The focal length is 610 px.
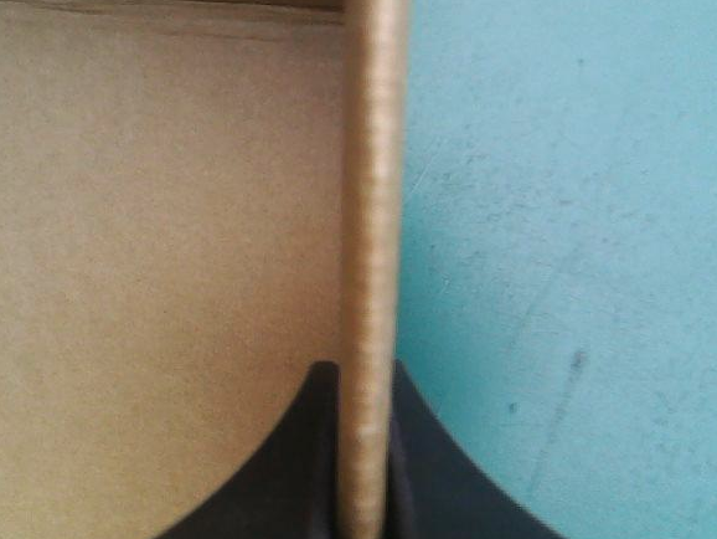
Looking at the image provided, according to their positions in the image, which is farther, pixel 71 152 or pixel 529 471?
pixel 529 471

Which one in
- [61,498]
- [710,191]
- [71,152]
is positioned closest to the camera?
[71,152]

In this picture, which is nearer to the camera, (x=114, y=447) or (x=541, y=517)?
(x=114, y=447)

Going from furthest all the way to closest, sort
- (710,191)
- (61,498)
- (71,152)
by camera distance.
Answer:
1. (710,191)
2. (61,498)
3. (71,152)

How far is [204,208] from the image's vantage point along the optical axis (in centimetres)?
18.6

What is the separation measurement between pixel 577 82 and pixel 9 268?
26.0 centimetres

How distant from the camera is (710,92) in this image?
0.292 metres

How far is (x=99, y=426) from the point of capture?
0.206 m

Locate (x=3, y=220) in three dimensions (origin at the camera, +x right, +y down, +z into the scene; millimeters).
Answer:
(-116, -16, 200)

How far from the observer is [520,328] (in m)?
0.303

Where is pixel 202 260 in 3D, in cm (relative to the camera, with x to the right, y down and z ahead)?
(-4.8, -0.3, 18.9)

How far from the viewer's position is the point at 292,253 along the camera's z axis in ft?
0.601

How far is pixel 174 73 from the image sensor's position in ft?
0.592

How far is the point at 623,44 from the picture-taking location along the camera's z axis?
0.298 metres

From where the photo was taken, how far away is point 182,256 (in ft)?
0.623

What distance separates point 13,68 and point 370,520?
0.179 metres

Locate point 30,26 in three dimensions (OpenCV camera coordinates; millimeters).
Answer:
(-102, -75, 188)

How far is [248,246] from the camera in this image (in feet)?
0.607

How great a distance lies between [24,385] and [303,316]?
10.3 cm

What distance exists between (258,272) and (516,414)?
0.565 feet

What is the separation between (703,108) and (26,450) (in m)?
0.320

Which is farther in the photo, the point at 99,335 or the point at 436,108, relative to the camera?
the point at 436,108

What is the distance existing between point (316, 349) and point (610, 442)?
0.180 meters
